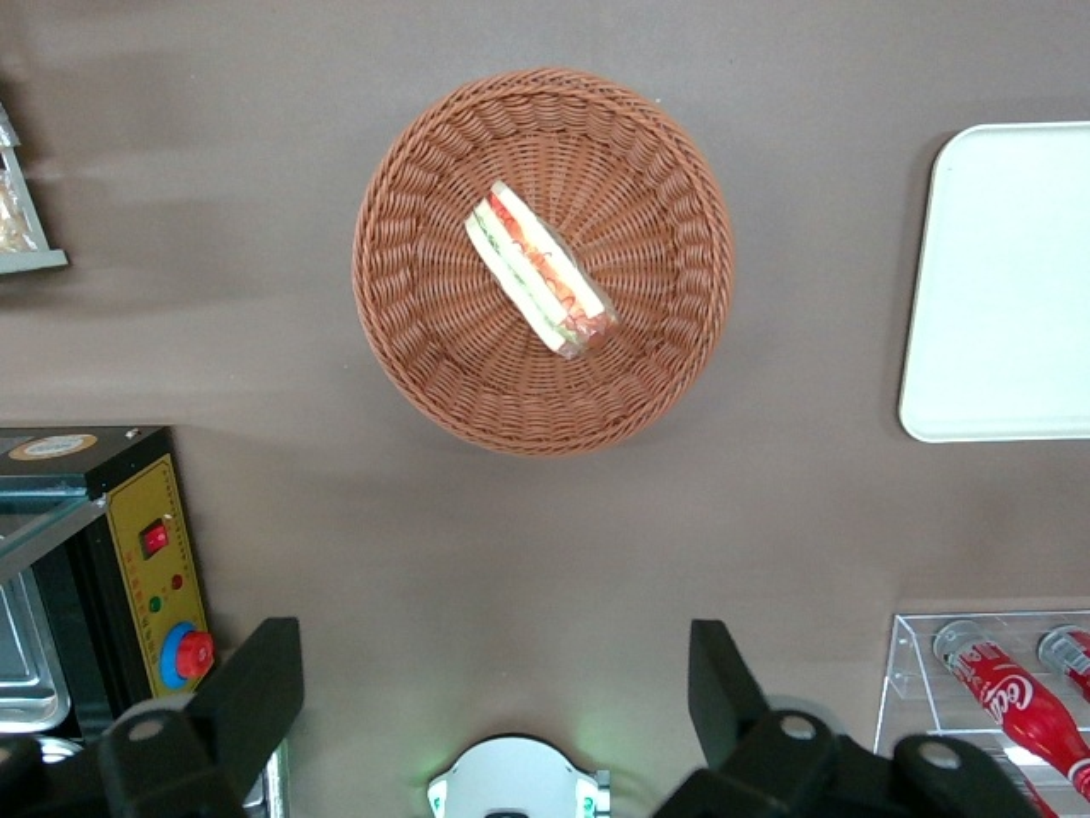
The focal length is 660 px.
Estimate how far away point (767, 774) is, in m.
0.09
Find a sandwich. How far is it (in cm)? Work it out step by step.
Location: (540, 271)
Edges: (506, 292), (564, 248)
Apparent size = √((564 − 506)² + (292 − 248)²) = 73 px
Physical size ≈ 5.1 cm
Depth = focal length × physical size ÷ apparent size = 660 × 5.1 ÷ 73 = 46.1 cm
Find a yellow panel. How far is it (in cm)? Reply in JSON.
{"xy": [155, 564], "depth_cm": 57.1}
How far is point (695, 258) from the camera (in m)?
0.52
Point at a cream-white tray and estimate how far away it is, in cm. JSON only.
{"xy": [1005, 290], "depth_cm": 56.1}
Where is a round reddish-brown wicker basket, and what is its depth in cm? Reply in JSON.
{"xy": [428, 341], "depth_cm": 56.5}
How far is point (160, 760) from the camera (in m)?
0.10
